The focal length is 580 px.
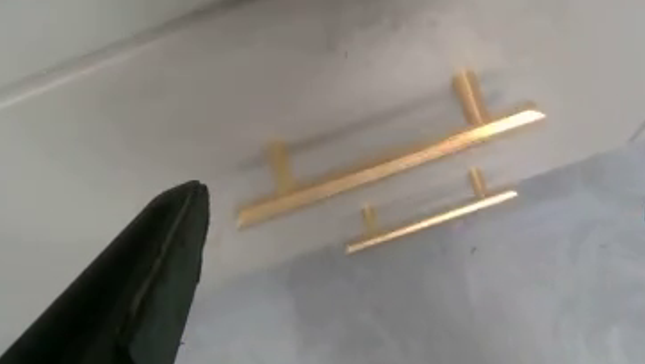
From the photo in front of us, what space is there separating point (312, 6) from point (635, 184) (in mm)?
617

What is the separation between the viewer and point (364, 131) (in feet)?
1.130

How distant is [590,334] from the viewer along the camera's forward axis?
68.4cm

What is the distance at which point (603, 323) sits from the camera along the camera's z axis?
682 mm

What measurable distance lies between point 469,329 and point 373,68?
1.727ft

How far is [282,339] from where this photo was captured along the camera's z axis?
782 mm

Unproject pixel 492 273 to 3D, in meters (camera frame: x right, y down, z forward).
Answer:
(0.218, 0.118, 0.723)

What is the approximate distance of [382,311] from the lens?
75.3 centimetres

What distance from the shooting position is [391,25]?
0.253 meters

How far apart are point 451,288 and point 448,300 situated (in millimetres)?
17

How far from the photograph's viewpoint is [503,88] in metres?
0.343

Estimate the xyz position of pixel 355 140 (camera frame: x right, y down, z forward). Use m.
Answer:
(0.020, -0.025, 0.351)

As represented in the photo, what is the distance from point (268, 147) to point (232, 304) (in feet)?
1.722

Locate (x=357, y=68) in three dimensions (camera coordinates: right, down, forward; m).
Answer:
(0.017, -0.053, 0.277)

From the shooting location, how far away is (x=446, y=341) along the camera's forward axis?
2.380 feet

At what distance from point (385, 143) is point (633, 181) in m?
0.477

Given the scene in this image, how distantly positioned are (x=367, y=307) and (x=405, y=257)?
0.270 feet

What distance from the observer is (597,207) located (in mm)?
701
